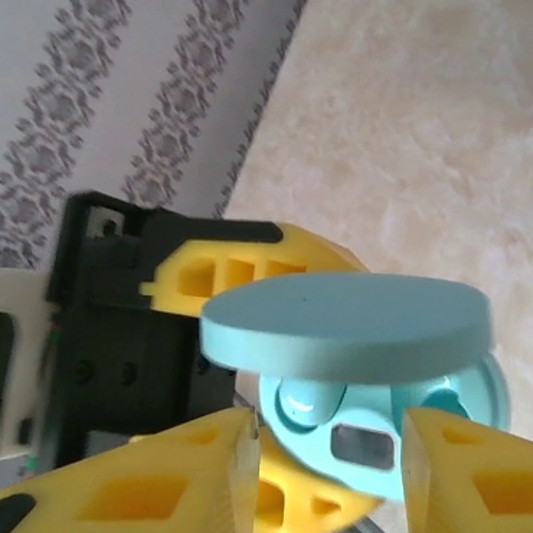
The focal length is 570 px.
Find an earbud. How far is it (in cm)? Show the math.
Pixel: (308, 402)
Endpoints: (280, 404), (339, 404)
Span in pixels = 339 - 280 = 59 px
Actual span ≈ 1.4 cm
Depth = focal length * actual span / span in pixels = 570 * 1.4 / 59 = 13.5 cm
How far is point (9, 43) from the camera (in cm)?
56.3
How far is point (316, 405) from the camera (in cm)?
12.8
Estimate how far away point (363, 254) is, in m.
0.544
